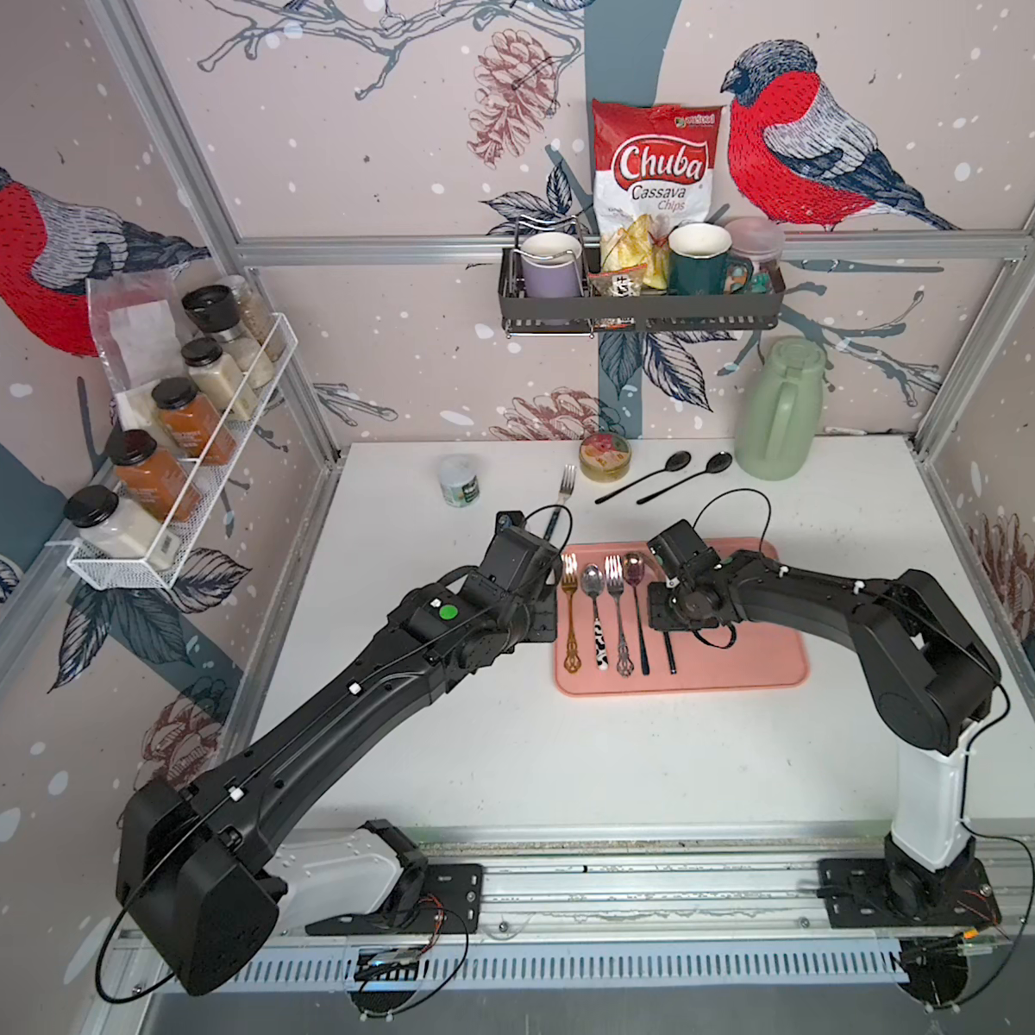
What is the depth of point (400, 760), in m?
0.852
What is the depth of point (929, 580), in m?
0.554
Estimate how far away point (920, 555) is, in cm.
106.8
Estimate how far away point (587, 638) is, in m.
0.966
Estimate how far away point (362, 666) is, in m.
0.495
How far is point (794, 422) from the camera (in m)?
1.038
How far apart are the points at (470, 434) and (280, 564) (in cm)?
42.2
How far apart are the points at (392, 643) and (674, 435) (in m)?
0.859
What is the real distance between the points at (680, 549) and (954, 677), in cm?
33.6
